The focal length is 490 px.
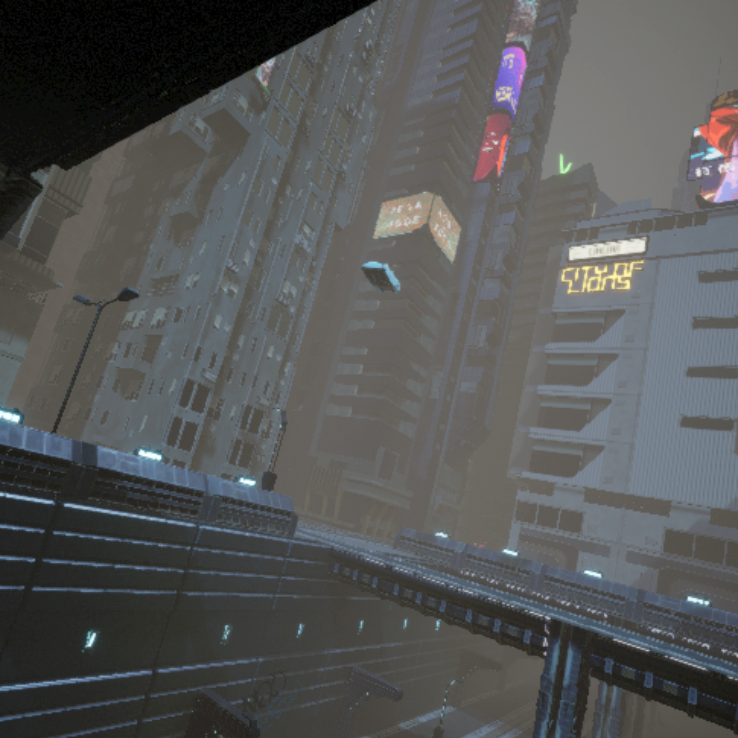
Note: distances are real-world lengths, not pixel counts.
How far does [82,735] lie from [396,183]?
69802 mm

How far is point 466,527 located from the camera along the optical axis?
7895 centimetres

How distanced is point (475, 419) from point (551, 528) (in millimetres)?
16145

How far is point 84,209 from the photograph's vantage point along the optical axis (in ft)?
256

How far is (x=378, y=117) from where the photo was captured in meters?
75.3

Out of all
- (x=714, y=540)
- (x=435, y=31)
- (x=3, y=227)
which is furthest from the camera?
(x=435, y=31)

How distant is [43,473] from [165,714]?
459 inches

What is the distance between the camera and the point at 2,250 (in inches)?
1167

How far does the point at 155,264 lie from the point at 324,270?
2704cm

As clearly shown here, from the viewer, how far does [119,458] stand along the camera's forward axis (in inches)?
714

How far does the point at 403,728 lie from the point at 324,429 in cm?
3471

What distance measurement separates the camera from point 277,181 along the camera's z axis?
4279 cm

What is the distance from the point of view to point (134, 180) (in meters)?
49.7

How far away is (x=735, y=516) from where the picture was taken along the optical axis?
5297cm

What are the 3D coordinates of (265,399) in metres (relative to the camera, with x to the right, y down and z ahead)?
(-8.99, 2.75, 41.32)

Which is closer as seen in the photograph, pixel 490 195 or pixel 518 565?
pixel 518 565

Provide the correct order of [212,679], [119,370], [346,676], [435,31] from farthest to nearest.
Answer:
[435,31] → [119,370] → [346,676] → [212,679]

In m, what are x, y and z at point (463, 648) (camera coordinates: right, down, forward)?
(8.51, 25.54, 42.63)

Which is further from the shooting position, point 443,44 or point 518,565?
point 443,44

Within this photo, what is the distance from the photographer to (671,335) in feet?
200

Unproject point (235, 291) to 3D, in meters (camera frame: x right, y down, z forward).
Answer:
(-10.80, -6.04, 39.03)

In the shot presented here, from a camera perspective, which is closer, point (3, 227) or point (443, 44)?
point (3, 227)

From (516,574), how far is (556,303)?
148ft
